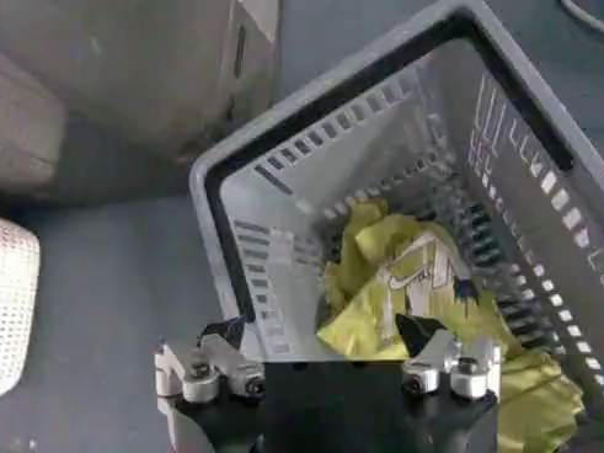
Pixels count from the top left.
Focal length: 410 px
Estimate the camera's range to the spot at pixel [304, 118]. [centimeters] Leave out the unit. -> 39.2
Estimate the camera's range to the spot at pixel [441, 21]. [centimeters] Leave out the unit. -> 34.3
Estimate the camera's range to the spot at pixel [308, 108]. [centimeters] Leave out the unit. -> 38.5
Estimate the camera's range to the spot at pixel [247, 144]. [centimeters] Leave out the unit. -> 39.9
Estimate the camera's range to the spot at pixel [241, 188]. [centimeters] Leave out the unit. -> 43.6
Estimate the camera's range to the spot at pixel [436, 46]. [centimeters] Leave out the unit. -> 35.4
